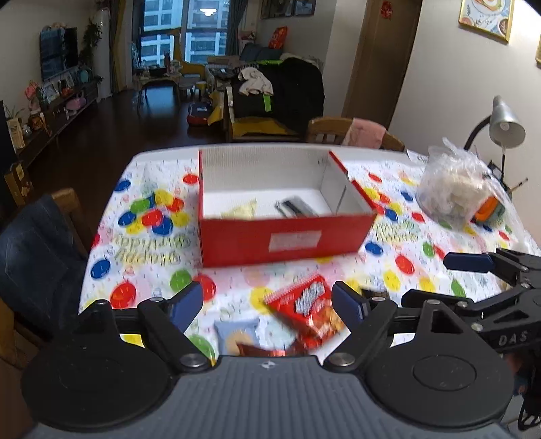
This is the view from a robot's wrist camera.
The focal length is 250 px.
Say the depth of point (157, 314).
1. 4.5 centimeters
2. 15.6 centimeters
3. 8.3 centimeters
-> 3
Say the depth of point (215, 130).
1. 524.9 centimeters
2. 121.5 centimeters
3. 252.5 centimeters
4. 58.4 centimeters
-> 3
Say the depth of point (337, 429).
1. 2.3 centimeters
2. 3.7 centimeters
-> 2
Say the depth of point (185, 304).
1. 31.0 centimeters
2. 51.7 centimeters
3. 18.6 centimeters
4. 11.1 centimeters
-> 4
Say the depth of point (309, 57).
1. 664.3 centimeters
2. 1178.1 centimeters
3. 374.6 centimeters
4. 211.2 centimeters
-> 4
